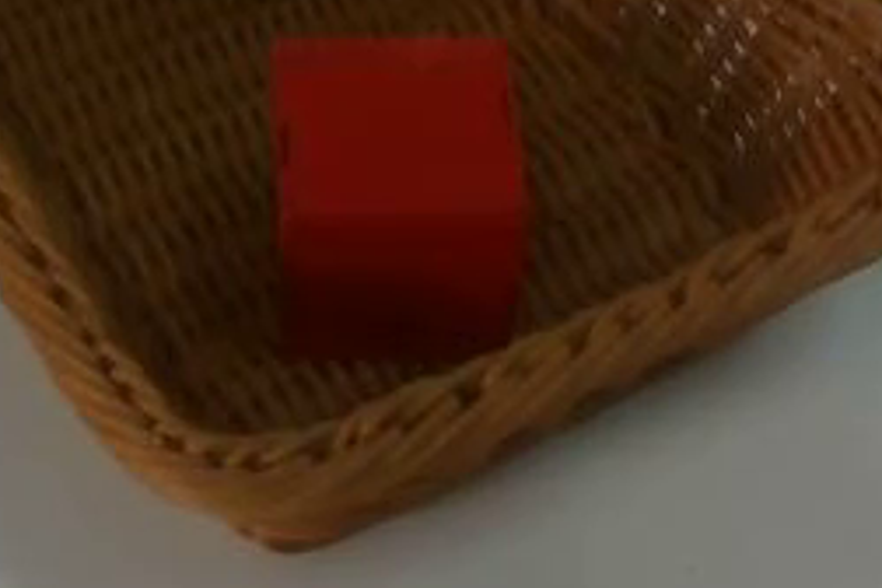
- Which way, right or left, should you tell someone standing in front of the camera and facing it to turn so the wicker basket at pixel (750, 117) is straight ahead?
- left
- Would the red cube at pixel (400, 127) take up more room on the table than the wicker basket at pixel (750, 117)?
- no
